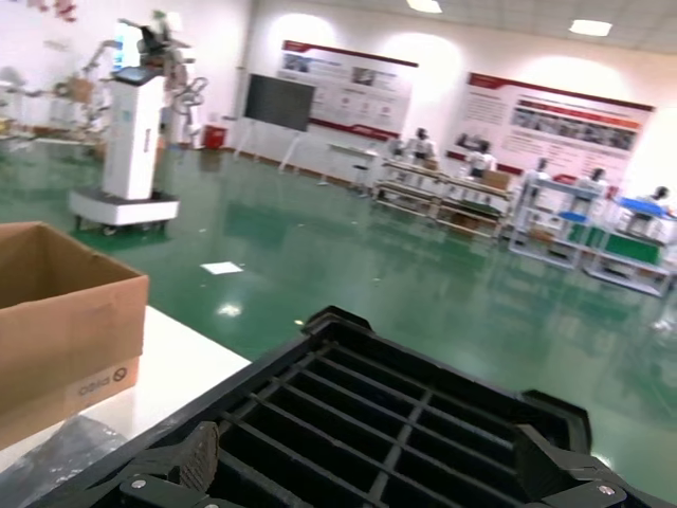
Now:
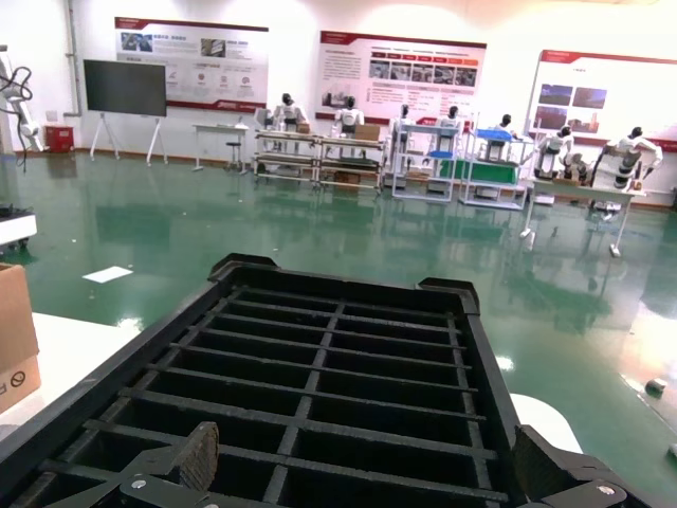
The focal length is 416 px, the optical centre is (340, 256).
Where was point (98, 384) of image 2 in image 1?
[177, 429]
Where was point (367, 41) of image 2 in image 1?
[516, 89]
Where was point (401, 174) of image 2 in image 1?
[523, 228]
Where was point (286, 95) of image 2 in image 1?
[421, 130]
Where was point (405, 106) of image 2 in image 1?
[543, 159]
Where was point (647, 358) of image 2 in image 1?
out of view
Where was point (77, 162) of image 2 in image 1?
[223, 159]
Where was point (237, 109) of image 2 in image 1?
[371, 135]
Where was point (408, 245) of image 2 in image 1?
[515, 306]
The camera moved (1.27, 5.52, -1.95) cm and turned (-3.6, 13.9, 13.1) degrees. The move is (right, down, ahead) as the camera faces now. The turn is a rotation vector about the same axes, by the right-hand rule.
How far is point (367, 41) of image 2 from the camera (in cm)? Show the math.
Match in image 1: (516, 89)
Lens distortion: small
Corrected for the turn = (516, 89) rotated by (3.6, -13.9, -13.1) degrees = (367, 45)
Shift in y = 45 - 41 = 4 px, too small to triangulate
Depth by eye: about 590.6 cm
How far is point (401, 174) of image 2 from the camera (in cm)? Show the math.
Match in image 1: (523, 228)
Lens distortion: small
Corrected for the turn = (523, 228) rotated by (3.6, -13.9, -13.1) degrees = (401, 177)
Shift in y = 177 - 174 = 3 px, too small to triangulate
Depth by eye: about 598.0 cm
